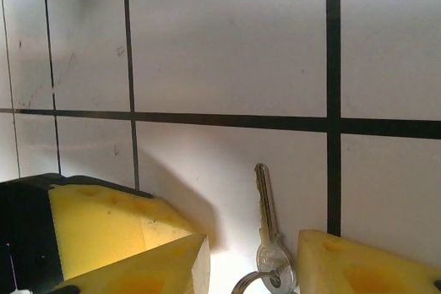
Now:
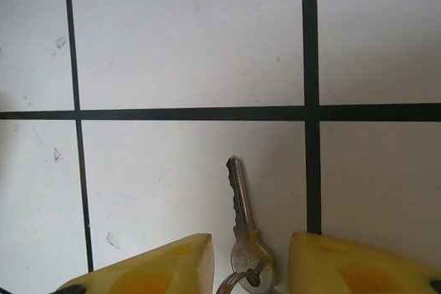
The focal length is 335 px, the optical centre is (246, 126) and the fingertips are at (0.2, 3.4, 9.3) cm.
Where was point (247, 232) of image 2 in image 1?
[270, 235]
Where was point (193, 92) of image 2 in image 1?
[227, 100]
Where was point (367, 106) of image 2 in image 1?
[385, 121]
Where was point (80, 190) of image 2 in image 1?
[134, 184]
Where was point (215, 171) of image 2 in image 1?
[246, 175]
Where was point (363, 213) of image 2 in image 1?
[379, 223]
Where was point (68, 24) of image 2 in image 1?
[126, 35]
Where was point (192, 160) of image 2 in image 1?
[226, 163]
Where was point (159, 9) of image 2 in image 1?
[199, 23]
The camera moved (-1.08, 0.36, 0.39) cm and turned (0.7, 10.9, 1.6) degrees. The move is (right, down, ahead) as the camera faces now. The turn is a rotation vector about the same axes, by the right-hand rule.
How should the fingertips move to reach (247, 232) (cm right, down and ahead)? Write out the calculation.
Match in image 1: (270, 235)
Lens distortion: small
Corrected for the turn = (270, 235) rotated by (-0.7, -10.9, -1.6) degrees = (209, 240)
Parallax in x = 209 - 247 = -38 px
Pixels from centre = 209 - 246 = -37 px
Depth = (focal length · move right - pixels from centre · move ahead) / parallax = (335 · (-1.08) - (-37) · 0.39) / (-38) = (-361.8 - (-14.43)) / (-38) = -347.37 / (-38) = 9.1 cm
Right of the camera = (x - centre x) · depth / focal length = (247 - 246) · 9.1 / 335 = 0.0 cm
Down from the camera = (y - centre y) · depth / focal length = (232 - 126) · 9.1 / 335 = 2.9 cm
Offset = (right, down, depth) - fingertips = (0.0, 2.9, 9.1) - (0.2, 3.4, 9.3) = (-0.2, -0.5, -0.2) cm
Would the fingertips close on that exact spot? yes
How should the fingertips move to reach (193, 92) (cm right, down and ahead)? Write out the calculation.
Match in image 1: (227, 100)
Lens distortion: small
Corrected for the turn = (227, 100) rotated by (-0.7, -10.9, -1.6) degrees = (161, 105)
Parallax in x = 161 - 193 = -32 px
Pixels from centre = 161 - 246 = -85 px
Depth = (focal length · move right - pixels from centre · move ahead) / parallax = (335 · (-1.08) - (-85) · 0.39) / (-32) = (-361.8 - (-33.15)) / (-32) = -328.65 / (-32) = 10.3 cm
Right of the camera = (x - centre x) · depth / focal length = (193 - 246) · 10.3 / 335 = -1.6 cm
Down from the camera = (y - centre y) · depth / focal length = (92 - 126) · 10.3 / 335 = -1.0 cm
Offset = (right, down, depth) - fingertips = (-1.6, -1.0, 10.3) - (0.2, 3.4, 9.3) = (-1.8, -4.4, 1.0) cm
Would the fingertips close on that exact spot? no
